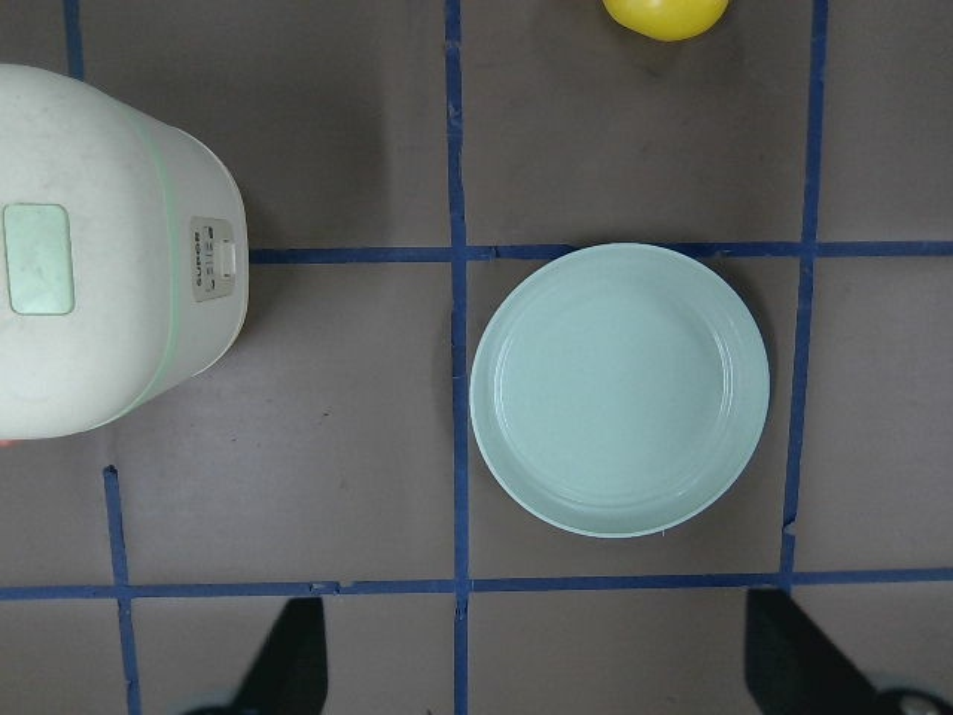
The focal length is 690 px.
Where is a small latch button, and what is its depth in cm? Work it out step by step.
Pixel: (216, 256)
Endpoints: (213, 219), (213, 298)
Size in the image = 298 - 219 = 79 px
True size ≈ 4.3 cm
Depth = focal length · true size / size in the image = 690 · 4.3 / 79 = 37.6 cm
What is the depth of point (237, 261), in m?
0.41
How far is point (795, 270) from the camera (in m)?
0.48
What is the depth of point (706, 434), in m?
0.49
